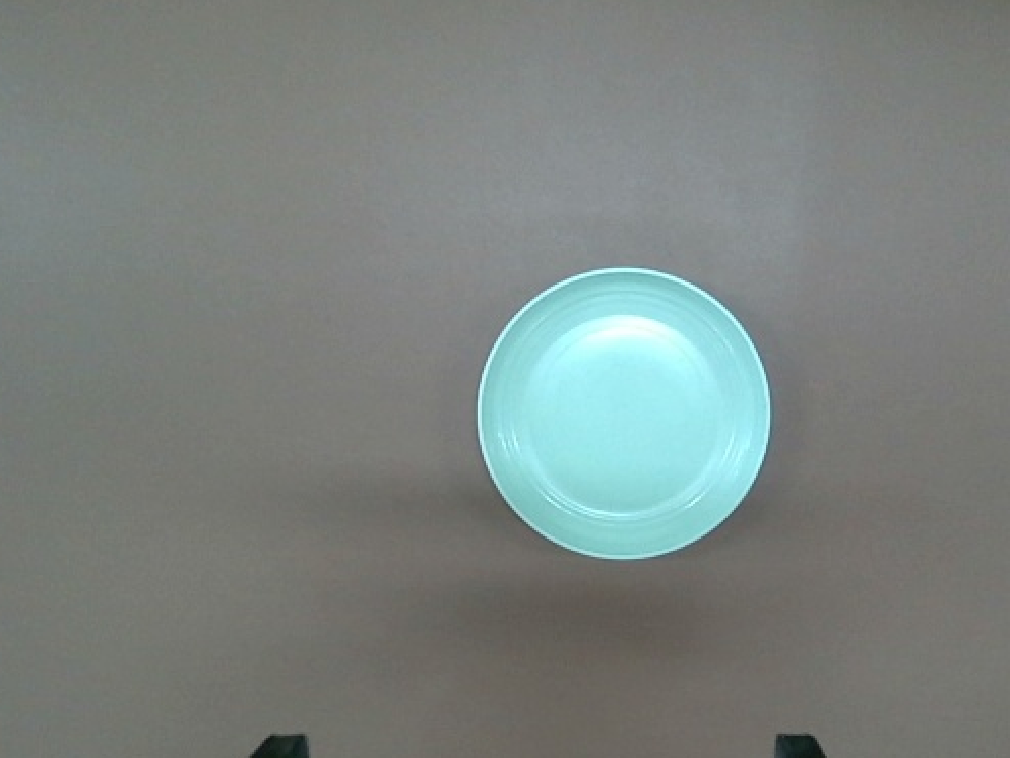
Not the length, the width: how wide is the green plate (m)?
~0.198 meters

